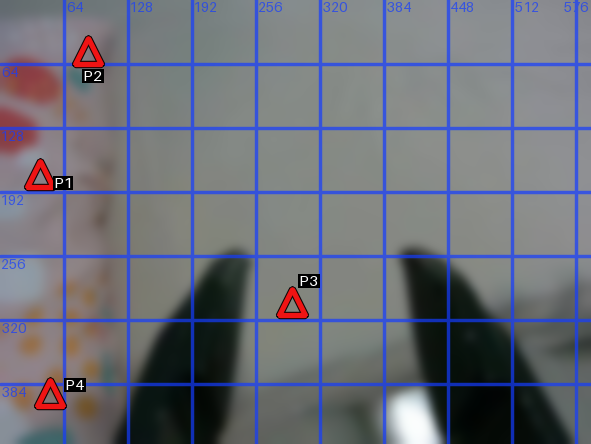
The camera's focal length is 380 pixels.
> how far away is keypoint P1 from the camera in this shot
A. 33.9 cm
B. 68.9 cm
A.
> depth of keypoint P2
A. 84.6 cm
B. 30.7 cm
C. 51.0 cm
C.
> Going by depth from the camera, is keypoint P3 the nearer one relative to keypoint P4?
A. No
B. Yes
A.
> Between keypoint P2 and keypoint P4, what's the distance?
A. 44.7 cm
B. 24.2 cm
A.
